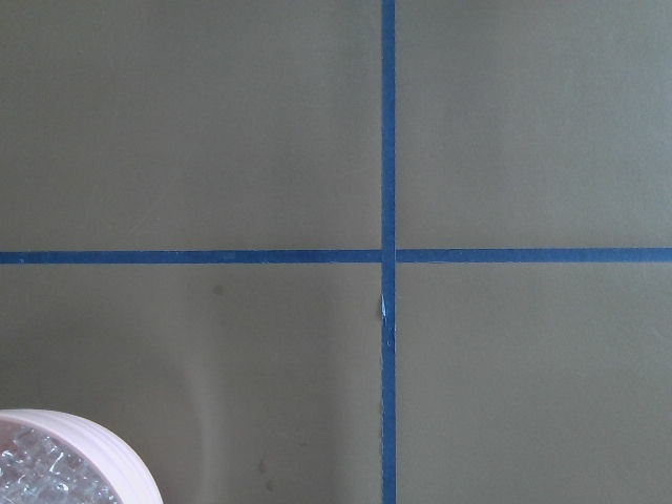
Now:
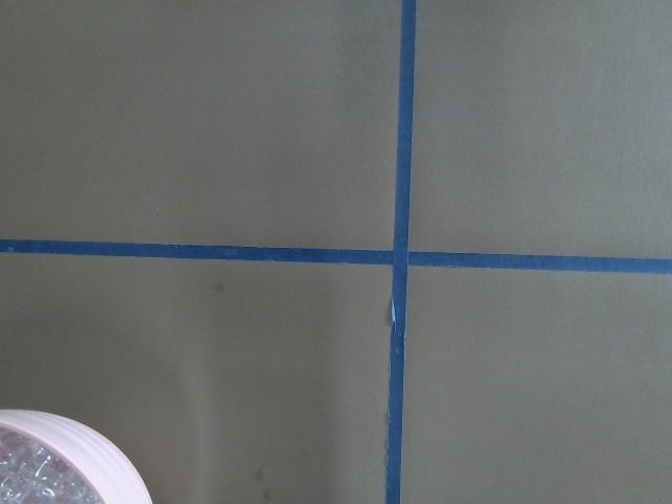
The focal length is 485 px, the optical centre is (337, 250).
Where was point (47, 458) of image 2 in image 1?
[60, 455]
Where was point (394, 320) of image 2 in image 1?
[384, 315]
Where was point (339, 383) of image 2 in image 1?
[335, 377]
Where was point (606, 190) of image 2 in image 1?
[581, 185]
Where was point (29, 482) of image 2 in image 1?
[44, 477]
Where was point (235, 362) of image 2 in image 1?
[236, 360]
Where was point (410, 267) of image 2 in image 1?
[397, 264]
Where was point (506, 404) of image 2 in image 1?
[494, 392]
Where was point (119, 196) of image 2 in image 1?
[122, 207]
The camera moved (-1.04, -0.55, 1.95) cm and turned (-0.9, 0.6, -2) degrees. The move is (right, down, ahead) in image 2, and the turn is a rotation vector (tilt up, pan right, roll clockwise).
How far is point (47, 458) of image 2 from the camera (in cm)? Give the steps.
In image 1: (60, 455)
Lens distortion: small
With the camera's turn undone = (60, 455) rotated by (0.9, -0.6, 2) degrees = (48, 437)
Disparity in y = 437 - 458 = -21 px
Pixels from centre = 437 - 250 = 187 px
Depth = (focal length * move down - pixels from centre * move ahead) / disparity = (485 * (-0.55) - 187 * 1.95) / (-21) = (-266.75 - 364.65) / (-21) = -631.4 / (-21) = 30.1 cm
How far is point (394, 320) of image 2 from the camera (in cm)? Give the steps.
In image 1: (384, 315)
Lens distortion: small
With the camera's turn undone = (384, 315) rotated by (0.9, -0.6, 2) degrees = (377, 309)
Disparity in x = 377 - 394 = -17 px
Pixels from centre = 377 - 337 = 40 px
Depth = (focal length * move right - pixels from centre * move ahead) / disparity = (485 * (-1.04) - 40 * 1.95) / (-17) = (-504.4 - 78) / (-17) = -582.4 / (-17) = 34.3 cm
